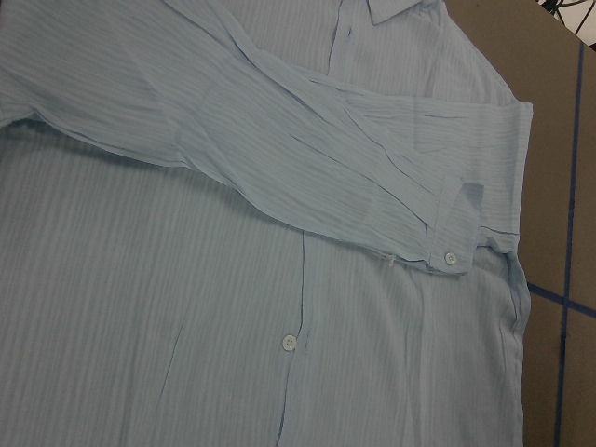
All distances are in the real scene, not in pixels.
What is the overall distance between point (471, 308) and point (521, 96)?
291mm

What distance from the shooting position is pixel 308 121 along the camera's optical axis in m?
0.388

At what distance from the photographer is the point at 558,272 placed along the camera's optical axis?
535 millimetres

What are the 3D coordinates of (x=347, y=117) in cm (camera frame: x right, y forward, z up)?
(4.7, 41.0, 10.3)

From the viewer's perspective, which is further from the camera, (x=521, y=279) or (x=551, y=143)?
(x=551, y=143)

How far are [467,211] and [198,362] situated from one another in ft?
1.029

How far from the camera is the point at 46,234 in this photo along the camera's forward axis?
281 mm

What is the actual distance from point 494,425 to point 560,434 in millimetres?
115

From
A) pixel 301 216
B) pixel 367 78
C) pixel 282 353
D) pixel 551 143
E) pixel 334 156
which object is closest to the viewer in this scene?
pixel 282 353

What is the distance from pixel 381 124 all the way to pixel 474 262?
0.586 feet

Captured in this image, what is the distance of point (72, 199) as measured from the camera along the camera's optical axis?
11.45 inches

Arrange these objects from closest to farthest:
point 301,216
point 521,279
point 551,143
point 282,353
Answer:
point 282,353 < point 301,216 < point 521,279 < point 551,143

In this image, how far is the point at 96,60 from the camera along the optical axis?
311 millimetres

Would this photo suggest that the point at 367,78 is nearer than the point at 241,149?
No

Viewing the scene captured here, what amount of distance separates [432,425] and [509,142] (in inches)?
12.97

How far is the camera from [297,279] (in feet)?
1.184

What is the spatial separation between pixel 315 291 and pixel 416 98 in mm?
239

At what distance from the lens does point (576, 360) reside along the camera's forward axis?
0.525 m

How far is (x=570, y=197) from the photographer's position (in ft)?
1.875

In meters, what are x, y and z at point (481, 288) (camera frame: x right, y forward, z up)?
(0.195, 0.461, -0.066)

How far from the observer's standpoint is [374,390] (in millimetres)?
380

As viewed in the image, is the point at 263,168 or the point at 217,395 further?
the point at 263,168

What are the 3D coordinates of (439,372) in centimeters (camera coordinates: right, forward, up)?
(13.6, 41.8, -14.1)
